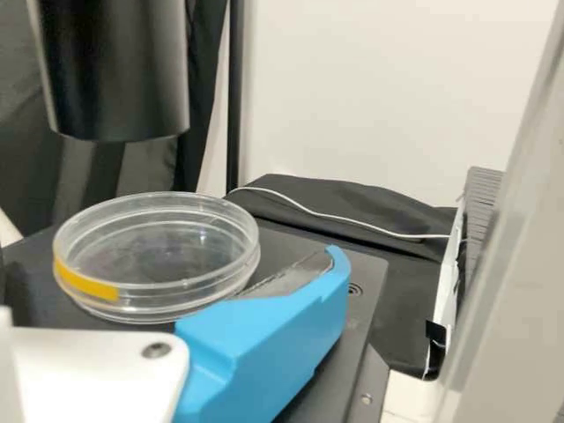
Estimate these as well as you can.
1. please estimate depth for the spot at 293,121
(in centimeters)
That's 88.2 cm.
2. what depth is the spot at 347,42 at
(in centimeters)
The camera is 78.1 cm from the spot at 347,42.
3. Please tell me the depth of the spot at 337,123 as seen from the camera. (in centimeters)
84.4 cm.
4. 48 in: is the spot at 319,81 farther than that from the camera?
no
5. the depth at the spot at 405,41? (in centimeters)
The spot at 405,41 sits about 73.9 cm away.
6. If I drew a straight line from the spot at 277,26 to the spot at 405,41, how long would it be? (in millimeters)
Looks like 264 mm.
